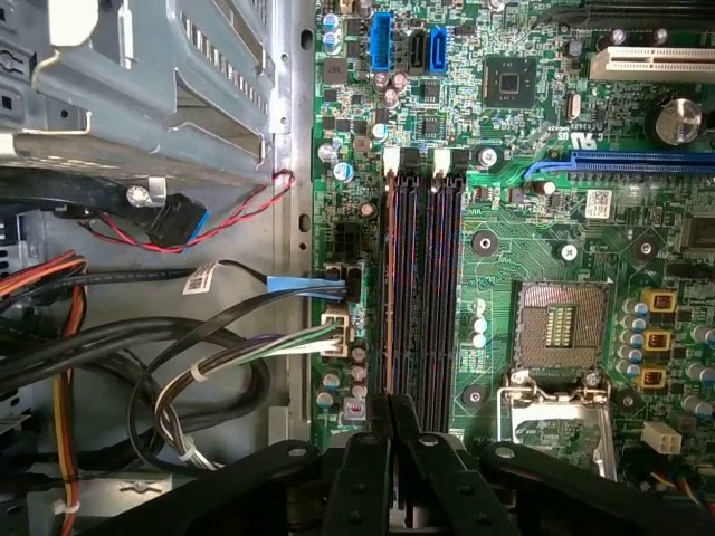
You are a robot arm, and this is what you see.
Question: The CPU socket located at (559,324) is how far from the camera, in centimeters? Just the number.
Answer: 20.9

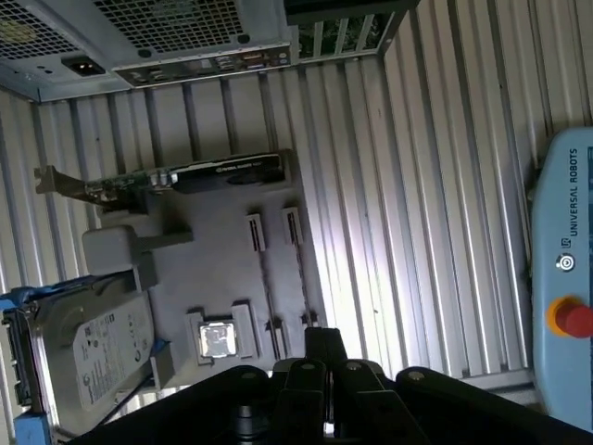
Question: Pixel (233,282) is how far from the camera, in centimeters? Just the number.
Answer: 36.4

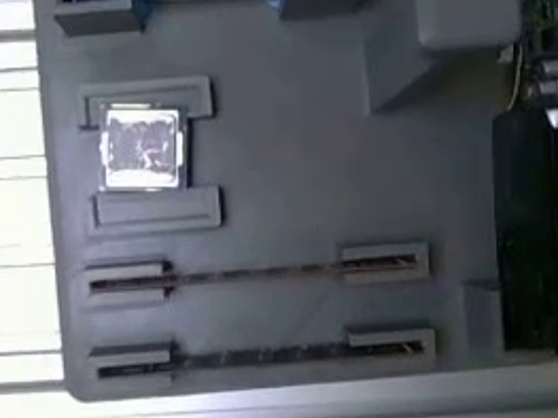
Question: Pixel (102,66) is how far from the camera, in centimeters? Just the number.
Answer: 36.2

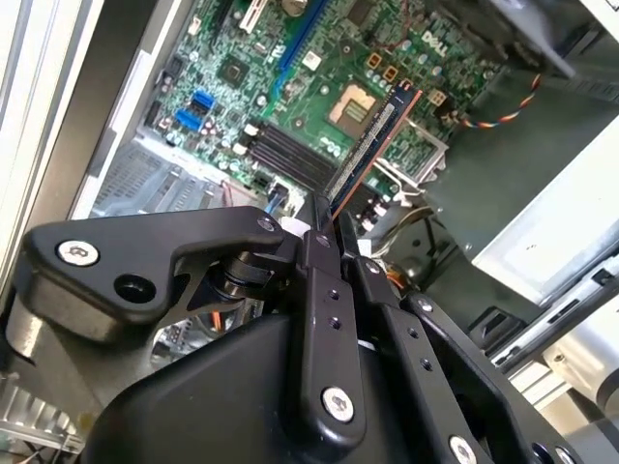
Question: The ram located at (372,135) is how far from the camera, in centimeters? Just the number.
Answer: 13.8

